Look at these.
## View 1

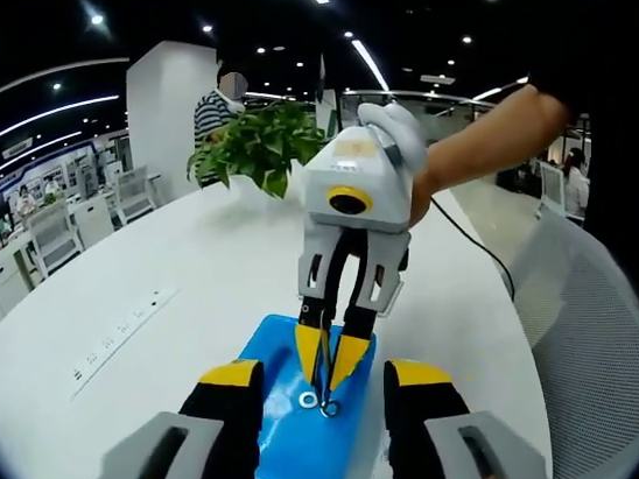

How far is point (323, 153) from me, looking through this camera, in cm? Maybe 14.1 cm.
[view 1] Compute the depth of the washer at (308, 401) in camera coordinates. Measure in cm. I'd estimate 20.8 cm.
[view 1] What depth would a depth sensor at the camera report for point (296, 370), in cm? It's about 24.7 cm away.
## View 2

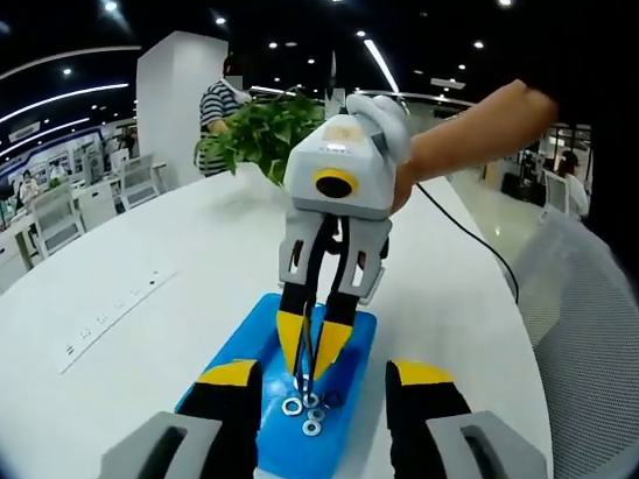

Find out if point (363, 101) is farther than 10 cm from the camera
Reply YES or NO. YES.
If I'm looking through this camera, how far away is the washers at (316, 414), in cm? The depth is 17.8 cm.
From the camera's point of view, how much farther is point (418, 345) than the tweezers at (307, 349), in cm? It's 8.0 cm farther away.
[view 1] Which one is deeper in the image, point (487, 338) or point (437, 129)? Point (437, 129) is farther.
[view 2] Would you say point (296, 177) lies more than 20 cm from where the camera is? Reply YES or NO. NO.
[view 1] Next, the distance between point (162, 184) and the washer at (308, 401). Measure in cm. Approximately 328.1 cm.
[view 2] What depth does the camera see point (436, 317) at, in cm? That's 28.8 cm.
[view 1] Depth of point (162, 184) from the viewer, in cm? I'd estimate 265.3 cm.
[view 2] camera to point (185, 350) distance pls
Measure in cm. Depth: 23.9 cm.
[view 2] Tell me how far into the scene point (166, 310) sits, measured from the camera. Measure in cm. About 29.9 cm from the camera.
